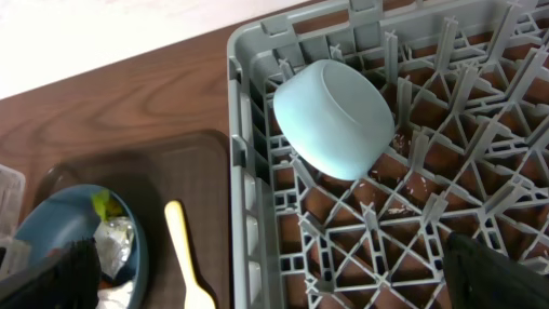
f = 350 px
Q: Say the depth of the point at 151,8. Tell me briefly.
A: Depth: 47.6 centimetres.
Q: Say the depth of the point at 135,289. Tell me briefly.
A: Depth: 36.2 centimetres.
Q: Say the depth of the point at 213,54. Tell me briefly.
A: Depth: 51.0 centimetres.
